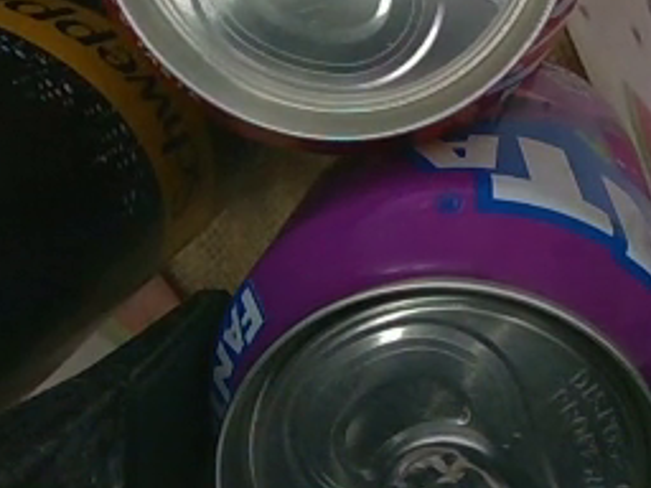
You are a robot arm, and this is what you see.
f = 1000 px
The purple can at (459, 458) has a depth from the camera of 4.2 inches.
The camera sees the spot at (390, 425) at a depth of 4.2 inches.
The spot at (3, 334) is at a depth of 4.5 inches.
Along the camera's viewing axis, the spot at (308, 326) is 4.2 inches out.
